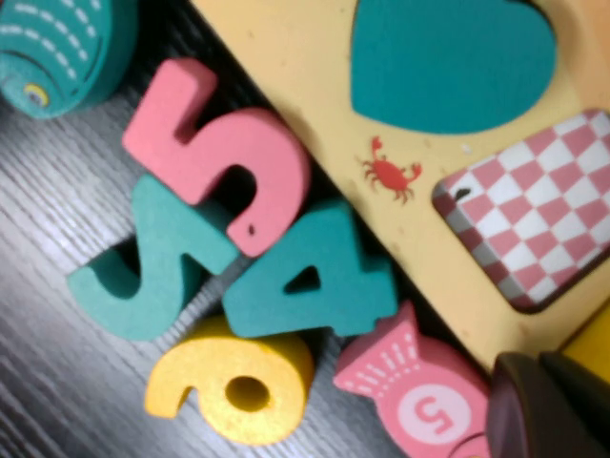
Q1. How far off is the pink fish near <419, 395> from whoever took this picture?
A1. 131 millimetres

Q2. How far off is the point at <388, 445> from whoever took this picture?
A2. 152 millimetres

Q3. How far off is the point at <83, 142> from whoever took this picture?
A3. 140 millimetres

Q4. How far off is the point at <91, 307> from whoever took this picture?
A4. 141 millimetres

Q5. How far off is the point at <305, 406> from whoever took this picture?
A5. 140 millimetres

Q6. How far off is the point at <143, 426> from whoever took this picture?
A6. 163 millimetres

